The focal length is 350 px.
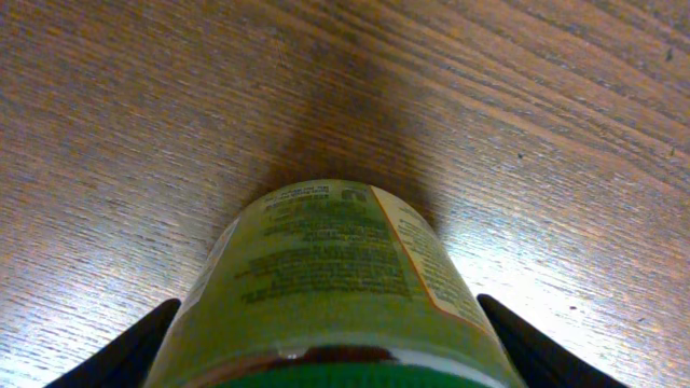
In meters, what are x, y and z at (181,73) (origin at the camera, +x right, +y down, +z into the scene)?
(-0.040, -0.030, 0.085)

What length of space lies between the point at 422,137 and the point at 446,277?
3.9 cm

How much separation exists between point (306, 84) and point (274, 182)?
2.8 cm

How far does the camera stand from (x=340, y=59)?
0.086 meters

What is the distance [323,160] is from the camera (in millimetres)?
95

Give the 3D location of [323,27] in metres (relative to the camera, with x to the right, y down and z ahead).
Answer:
(-0.005, -0.040, 0.083)

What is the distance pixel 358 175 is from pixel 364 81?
0.025 meters

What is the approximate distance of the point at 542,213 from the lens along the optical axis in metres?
0.104

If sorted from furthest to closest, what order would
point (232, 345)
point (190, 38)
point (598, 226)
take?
point (598, 226), point (190, 38), point (232, 345)

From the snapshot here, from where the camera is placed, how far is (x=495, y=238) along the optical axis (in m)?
0.107

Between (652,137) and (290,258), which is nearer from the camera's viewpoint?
(290,258)

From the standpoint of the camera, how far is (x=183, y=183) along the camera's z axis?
0.096m

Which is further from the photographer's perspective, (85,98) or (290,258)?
(85,98)

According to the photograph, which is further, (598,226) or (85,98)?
(598,226)

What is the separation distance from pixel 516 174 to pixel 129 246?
4.48 inches

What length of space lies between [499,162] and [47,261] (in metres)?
0.134

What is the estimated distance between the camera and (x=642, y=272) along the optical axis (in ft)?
0.374

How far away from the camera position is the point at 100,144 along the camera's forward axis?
0.091m

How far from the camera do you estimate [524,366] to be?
0.222 feet

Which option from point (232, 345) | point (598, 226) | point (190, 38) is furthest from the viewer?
point (598, 226)

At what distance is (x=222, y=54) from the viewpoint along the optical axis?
84 mm

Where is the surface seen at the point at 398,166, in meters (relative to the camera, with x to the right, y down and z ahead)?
(0.014, -0.008, 0.097)
